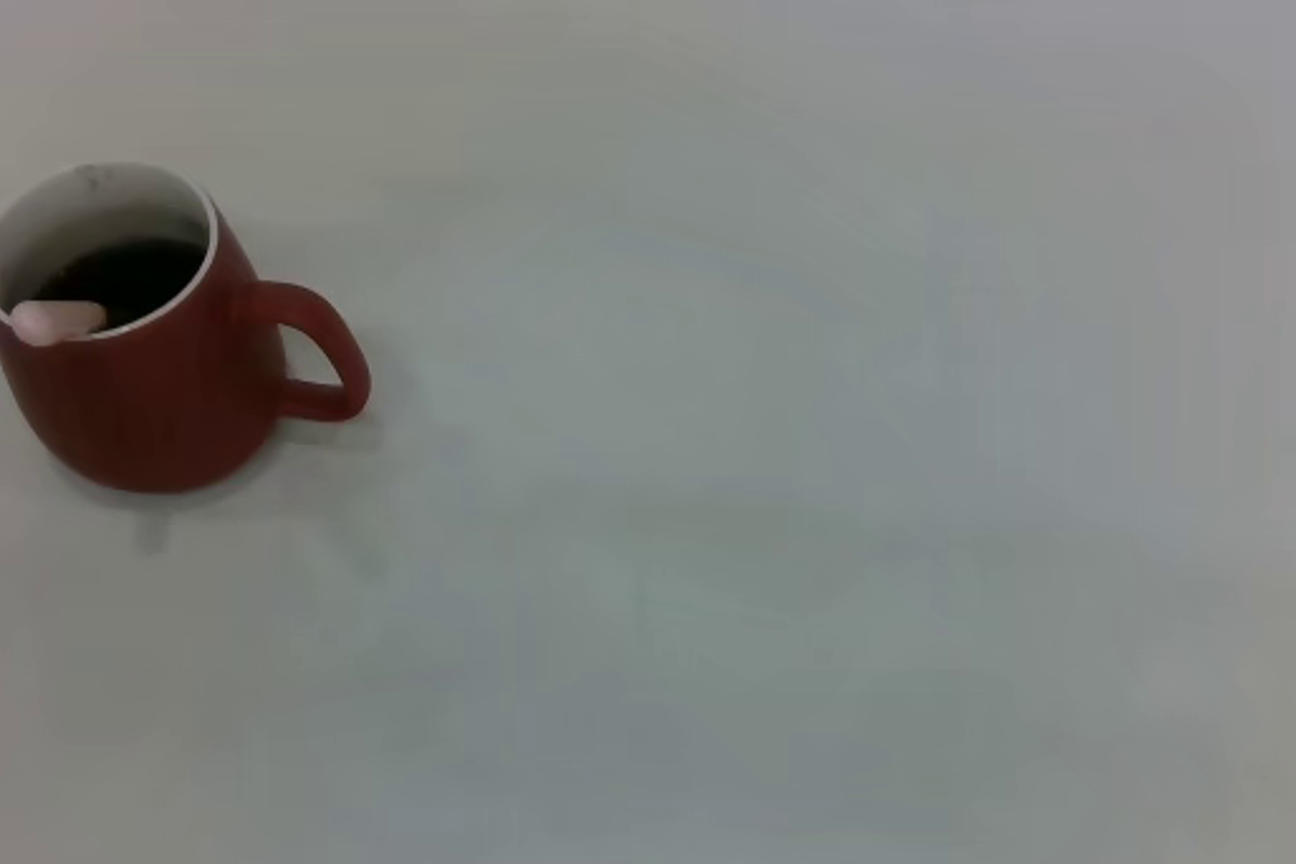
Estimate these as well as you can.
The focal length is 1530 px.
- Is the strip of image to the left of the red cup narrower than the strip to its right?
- Yes.
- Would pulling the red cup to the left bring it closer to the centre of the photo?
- No.
